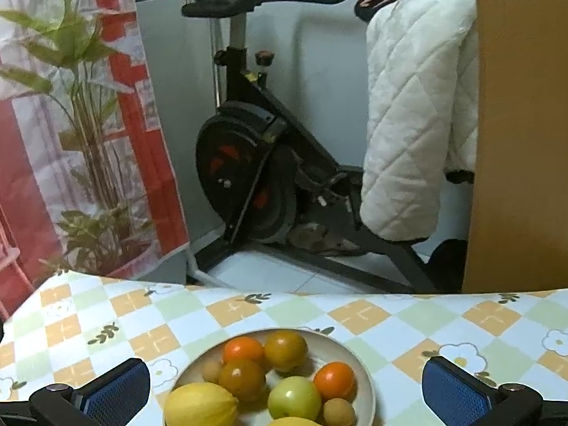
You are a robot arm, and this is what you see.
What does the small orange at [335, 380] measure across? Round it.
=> 4 cm.
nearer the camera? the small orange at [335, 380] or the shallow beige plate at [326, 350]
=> The small orange.
